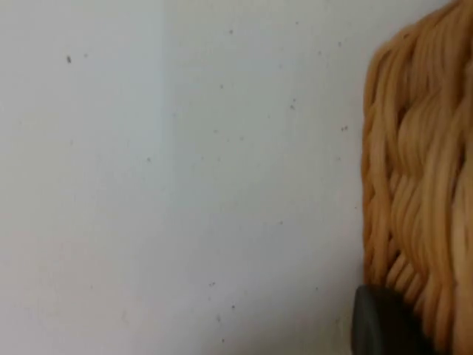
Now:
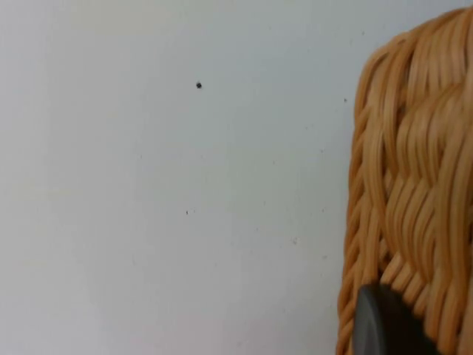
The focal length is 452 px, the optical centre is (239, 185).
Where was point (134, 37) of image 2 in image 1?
out of view
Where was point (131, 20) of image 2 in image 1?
out of view
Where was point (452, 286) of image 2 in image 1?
on the gripper
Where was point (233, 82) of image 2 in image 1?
out of view
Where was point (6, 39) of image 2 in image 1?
out of view
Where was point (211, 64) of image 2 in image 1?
out of view
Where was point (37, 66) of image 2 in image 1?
out of view
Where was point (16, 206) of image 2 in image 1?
out of view
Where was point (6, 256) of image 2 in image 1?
out of view
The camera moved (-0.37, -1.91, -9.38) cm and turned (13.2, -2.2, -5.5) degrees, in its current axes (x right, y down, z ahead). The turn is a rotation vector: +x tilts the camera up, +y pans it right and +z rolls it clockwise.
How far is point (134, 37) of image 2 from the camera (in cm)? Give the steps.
Same point in image 1: out of view, so can't triangulate
Depth by eye ≈ 18.0 cm
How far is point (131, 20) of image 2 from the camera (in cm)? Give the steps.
Same point in image 1: out of view, so can't triangulate
Depth by eye ≈ 17.9 cm
